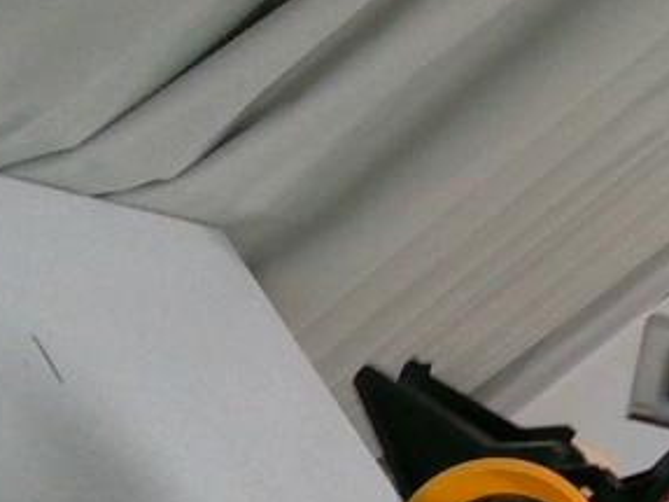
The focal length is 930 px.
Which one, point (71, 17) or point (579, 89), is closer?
point (71, 17)

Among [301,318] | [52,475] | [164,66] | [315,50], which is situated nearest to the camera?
[52,475]

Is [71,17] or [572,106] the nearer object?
[71,17]

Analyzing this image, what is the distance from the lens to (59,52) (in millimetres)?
609

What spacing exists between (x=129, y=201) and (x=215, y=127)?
130mm

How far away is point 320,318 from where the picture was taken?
1.060m

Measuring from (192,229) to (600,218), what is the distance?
63.1 centimetres

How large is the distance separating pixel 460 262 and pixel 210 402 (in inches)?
20.28

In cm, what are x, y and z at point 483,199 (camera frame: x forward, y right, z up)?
(104.3, 16.7, 5.6)

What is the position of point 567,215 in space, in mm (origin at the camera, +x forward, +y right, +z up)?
(1195, 302, 45)

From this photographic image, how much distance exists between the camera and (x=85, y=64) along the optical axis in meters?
0.626

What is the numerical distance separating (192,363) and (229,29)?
10.24 inches

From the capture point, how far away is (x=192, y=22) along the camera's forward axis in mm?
638

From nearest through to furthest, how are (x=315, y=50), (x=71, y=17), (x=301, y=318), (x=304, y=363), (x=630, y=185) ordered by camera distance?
(x=71, y=17) → (x=315, y=50) → (x=304, y=363) → (x=301, y=318) → (x=630, y=185)

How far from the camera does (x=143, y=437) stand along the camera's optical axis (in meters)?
0.635

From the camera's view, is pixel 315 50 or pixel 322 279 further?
pixel 322 279

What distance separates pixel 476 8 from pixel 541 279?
74.4 centimetres

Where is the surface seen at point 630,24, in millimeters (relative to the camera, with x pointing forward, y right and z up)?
(864, 274, 208)

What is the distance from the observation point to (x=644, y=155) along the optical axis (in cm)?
116.5

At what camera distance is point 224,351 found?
0.823 m

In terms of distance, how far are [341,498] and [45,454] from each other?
33.2 cm

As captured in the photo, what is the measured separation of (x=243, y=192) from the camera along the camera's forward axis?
2.860 ft

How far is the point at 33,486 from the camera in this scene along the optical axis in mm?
521
